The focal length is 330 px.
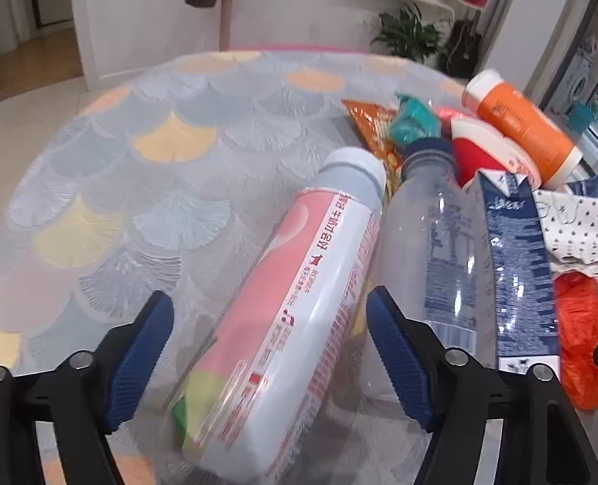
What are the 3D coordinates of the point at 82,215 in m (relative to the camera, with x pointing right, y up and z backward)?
(-0.126, 0.013, -0.160)

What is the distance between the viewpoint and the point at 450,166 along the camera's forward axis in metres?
0.183

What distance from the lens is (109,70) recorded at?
1.282 meters

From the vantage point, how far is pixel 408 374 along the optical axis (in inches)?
3.12

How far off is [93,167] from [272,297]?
0.510 ft

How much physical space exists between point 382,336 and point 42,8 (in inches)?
133.00

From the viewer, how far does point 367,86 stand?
288 millimetres

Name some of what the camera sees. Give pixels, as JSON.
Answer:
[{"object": "clear plastic bottle", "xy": [435, 253]}]

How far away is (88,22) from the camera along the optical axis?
1.011m

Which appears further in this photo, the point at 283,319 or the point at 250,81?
the point at 250,81

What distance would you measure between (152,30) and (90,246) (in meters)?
1.586

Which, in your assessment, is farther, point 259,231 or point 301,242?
point 259,231

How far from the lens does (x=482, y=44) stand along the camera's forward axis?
2030mm

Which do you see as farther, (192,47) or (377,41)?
(377,41)

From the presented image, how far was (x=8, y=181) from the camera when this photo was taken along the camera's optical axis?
0.944 metres

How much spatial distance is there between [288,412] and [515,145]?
248 mm

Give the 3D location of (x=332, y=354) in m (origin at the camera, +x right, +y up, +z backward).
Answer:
(0.013, -0.041, -0.115)

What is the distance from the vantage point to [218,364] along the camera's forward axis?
99 mm
